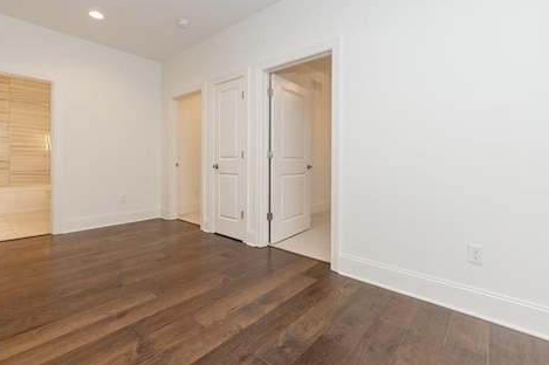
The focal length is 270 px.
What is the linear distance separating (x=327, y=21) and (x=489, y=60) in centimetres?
131

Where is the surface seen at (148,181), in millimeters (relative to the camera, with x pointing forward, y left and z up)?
(4491, 2044, 41)

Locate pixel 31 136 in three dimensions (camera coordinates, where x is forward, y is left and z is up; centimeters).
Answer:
(563, 493, 98)

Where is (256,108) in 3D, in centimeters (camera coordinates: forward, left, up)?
(292, 19, 84)

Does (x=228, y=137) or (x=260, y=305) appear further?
(x=228, y=137)

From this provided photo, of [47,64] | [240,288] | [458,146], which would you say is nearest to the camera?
[458,146]

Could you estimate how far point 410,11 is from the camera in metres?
1.82

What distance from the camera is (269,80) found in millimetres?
2899

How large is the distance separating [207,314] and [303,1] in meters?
2.70

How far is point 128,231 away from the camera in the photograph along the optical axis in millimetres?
3745

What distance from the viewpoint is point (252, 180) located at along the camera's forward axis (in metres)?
3.08

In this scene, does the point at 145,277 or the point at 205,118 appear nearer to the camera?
the point at 145,277

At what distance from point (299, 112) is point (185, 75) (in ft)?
6.06

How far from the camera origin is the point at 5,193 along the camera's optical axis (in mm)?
5133

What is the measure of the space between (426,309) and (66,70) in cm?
473

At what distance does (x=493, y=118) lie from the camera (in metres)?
1.57

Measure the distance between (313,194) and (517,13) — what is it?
3906 millimetres

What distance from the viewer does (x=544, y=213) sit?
1.46m

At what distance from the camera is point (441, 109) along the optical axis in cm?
175

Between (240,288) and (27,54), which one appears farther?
(27,54)

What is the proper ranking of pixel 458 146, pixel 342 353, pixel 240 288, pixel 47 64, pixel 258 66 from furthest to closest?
pixel 47 64 → pixel 258 66 → pixel 240 288 → pixel 458 146 → pixel 342 353

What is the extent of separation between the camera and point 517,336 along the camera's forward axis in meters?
1.52

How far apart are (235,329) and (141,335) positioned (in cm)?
51
